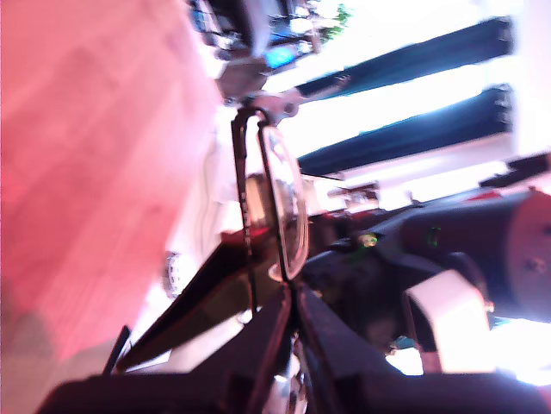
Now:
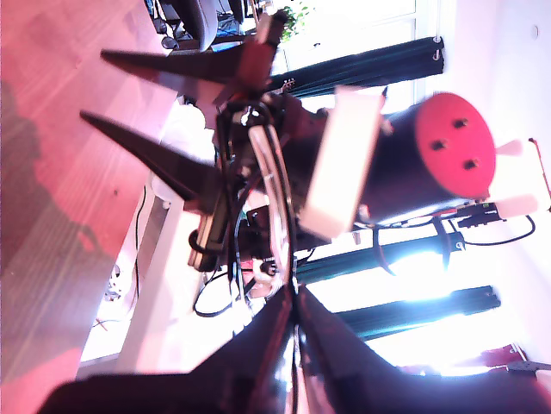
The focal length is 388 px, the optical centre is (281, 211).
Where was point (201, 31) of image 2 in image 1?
[252, 38]
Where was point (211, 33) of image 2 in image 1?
[263, 38]
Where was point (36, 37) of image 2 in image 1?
[73, 68]
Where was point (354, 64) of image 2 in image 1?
[416, 53]
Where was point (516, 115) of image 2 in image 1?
out of view
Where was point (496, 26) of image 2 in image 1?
out of view
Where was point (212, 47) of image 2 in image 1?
[266, 54]
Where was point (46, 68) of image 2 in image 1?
[83, 97]
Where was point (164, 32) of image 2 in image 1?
[216, 44]
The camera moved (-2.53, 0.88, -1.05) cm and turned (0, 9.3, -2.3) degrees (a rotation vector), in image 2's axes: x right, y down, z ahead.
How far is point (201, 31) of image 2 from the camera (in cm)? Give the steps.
In image 1: (252, 38)
Lens distortion: small
Corrected for the turn = (252, 38) rotated by (0, -9.3, 2.3) degrees = (195, 31)
Parallax in x = 195 − 201 = -6 px, too small to triangulate
Depth ≈ 204.0 cm
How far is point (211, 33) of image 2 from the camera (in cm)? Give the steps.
In image 1: (263, 38)
Lens distortion: small
Corrected for the turn = (263, 38) rotated by (0, -9.3, 2.3) degrees = (206, 33)
Parallax in x = 206 − 211 = -5 px, too small to triangulate
Depth ≈ 220.1 cm
